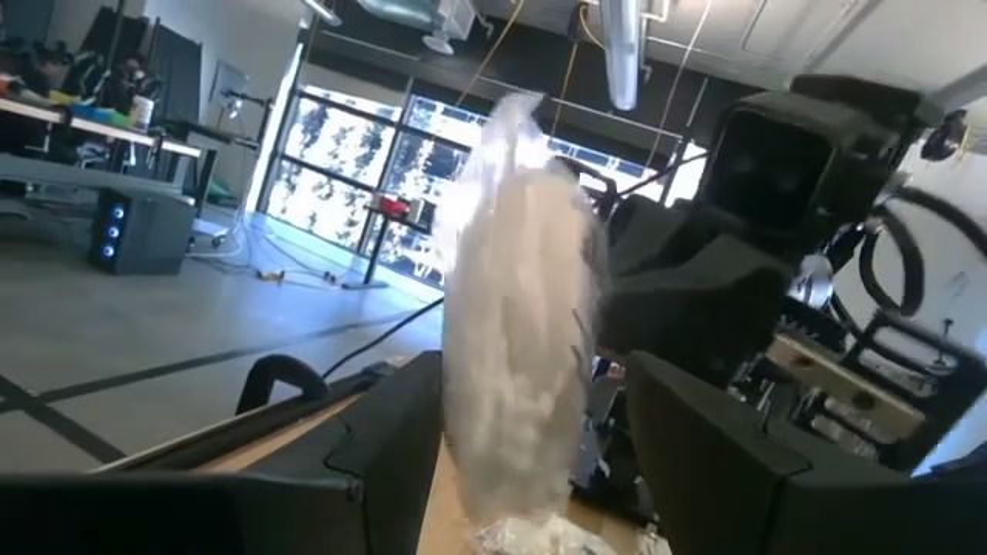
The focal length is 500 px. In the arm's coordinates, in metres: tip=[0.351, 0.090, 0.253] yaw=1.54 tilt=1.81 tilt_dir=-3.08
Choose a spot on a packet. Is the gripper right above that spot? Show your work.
Packet: at (517, 309)
Going straight down, the gripper lands at: (542, 369)
Gap right in the image ~ -0.010 m
Gap up in the image ~ -0.002 m
Image right, in the arm's axes = (cos(yaw), sin(yaw)) = (cos(1.54), sin(1.54)) = (0.031, 1.000)
Image up, in the arm's axes = (-sin(yaw), cos(yaw)) = (-1.000, 0.031)
Move = gap right * image right + gap up * image up = -0.010 * (0.031, 1.000) + (-0.002) * (-1.000, 0.031) = (0.002, -0.010) m
New position = tip + move = (0.351, 0.090) + (0.002, -0.010) = (0.353, 0.080) m
Length of the move = sqrt(0.002**2 + (-0.010)**2) = 0.010 m
Lined up (within 0.02 m)? 0.010 < 0.02, so yes
